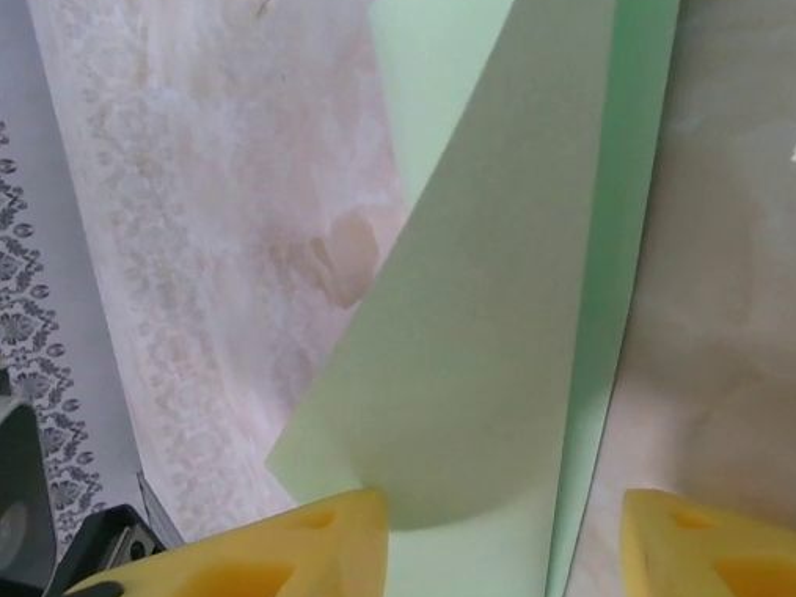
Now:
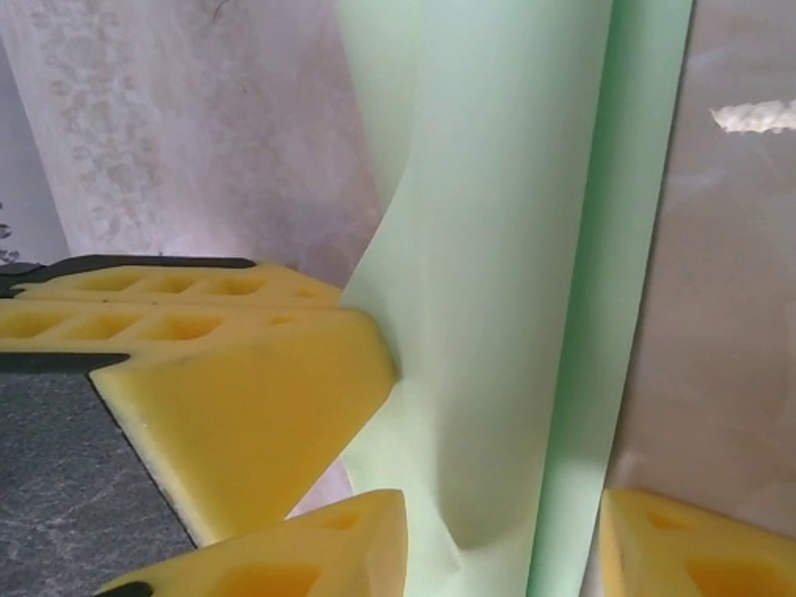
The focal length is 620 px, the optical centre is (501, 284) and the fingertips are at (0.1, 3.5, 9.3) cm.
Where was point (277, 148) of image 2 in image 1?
[309, 130]
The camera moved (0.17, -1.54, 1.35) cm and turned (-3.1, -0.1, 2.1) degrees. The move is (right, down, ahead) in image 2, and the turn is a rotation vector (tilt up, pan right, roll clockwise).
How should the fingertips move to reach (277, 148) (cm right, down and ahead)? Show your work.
Same point in image 1: (309, 130)
Lens distortion: small
Without the rotation = (309, 130) rotated by (3.1, 0.1, -2.1) degrees = (301, 101)
Parallax in y = 101 - 148 = -47 px
Pixels from centre = 101 - 284 = -183 px
Depth = (focal length * move down - pixels from centre * move ahead) / parallax = (620 * (-1.54) - (-183) * 1.35) / (-47) = (-954.8 - (-247.05)) / (-47) = -707.75 / (-47) = 15.1 cm
Right of the camera = (x - centre x) * depth / focal length = (277 - 501) * 15.1 / 620 = -5.5 cm
Down from the camera = (y - centre y) * depth / focal length = (148 - 284) * 15.1 / 620 = -3.3 cm
Offset = (right, down, depth) - fingertips = (-5.5, -3.3, 15.1) - (0.1, 3.5, 9.3) = (-5.6, -6.8, 5.8) cm
Between the fingers? no
